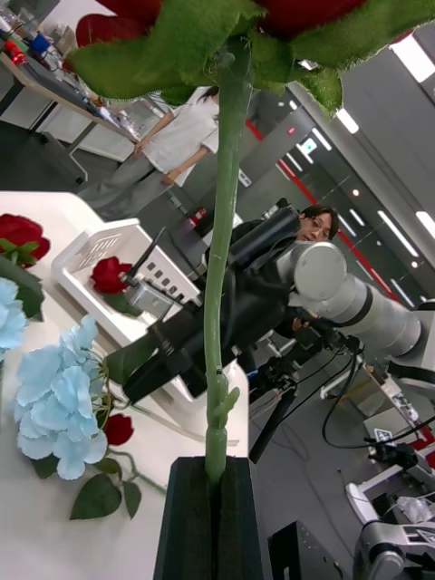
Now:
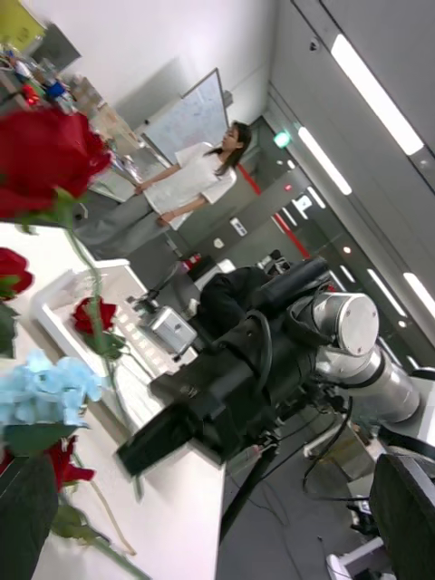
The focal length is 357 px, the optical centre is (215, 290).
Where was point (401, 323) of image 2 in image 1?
[414, 264]
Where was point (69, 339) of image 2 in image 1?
[91, 299]
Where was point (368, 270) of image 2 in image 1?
[378, 212]
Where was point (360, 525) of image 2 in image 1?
[377, 455]
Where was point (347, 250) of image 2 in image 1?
[356, 193]
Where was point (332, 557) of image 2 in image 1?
[351, 485]
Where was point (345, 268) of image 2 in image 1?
[355, 212]
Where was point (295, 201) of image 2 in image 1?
[300, 145]
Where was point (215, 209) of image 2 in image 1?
[215, 161]
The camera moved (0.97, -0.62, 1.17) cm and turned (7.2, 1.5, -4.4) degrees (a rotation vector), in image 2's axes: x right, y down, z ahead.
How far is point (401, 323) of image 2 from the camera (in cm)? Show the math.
In image 1: (414, 264)
Lens distortion: small
Corrected for the turn = (414, 264) rotated by (-7.2, -1.5, 4.4) degrees = (402, 324)
Shift in x = 402 - 401 = 1 px, too small to triangulate
Depth: about 528.7 cm
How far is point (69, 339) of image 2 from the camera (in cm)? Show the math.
In image 1: (91, 299)
Lens distortion: small
Corrected for the turn = (91, 299) rotated by (-7.2, -1.5, 4.4) degrees = (77, 334)
Shift in x = 77 - 69 = 8 px, too small to triangulate
Depth: about 58.1 cm
